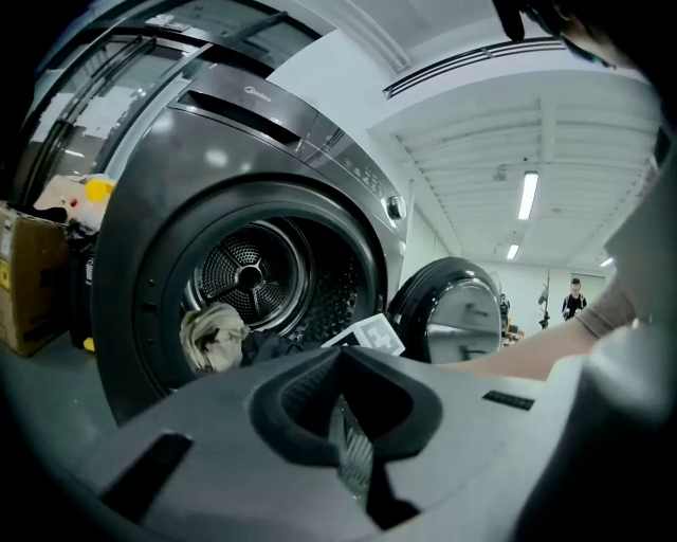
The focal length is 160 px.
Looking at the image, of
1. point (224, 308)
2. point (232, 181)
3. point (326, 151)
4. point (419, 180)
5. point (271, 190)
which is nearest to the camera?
point (232, 181)

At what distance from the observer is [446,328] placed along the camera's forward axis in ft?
1.135

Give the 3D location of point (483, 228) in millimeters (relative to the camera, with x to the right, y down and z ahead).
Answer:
(3522, -1025, 3025)

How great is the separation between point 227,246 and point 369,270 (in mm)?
543

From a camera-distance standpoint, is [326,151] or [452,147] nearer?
[326,151]

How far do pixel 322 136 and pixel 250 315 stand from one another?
2.220ft

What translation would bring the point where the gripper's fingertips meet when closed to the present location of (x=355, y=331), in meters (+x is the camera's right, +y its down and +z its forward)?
(0.014, 0.025, 0.085)

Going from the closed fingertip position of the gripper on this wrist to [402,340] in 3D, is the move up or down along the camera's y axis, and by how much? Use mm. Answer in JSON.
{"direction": "down", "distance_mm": 122}

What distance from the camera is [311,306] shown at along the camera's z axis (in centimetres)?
76.1

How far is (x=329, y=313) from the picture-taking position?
683 mm

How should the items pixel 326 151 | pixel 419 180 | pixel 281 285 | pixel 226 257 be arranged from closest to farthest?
pixel 326 151
pixel 226 257
pixel 281 285
pixel 419 180

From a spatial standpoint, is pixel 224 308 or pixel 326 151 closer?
pixel 326 151

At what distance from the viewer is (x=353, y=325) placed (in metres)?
0.199

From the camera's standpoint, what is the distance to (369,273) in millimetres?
364

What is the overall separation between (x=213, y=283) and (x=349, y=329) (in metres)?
0.591

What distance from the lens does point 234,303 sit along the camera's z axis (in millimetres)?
575

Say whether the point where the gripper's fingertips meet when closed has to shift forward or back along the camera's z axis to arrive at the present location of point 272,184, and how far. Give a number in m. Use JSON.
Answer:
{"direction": "forward", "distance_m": 0.084}

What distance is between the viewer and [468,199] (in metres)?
2.404

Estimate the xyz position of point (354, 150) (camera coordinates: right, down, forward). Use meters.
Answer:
(0.032, -0.238, 0.273)

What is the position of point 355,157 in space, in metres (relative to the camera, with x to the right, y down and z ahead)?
(0.033, -0.223, 0.275)

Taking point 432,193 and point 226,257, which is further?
point 432,193

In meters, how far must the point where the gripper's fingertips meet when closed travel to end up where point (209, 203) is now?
0.209

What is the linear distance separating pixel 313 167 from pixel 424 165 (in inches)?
108.56

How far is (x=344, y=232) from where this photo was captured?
30.0 cm

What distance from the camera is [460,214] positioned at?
2934 mm

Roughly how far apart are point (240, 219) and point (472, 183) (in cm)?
326.0

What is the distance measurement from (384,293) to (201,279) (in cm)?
63.9
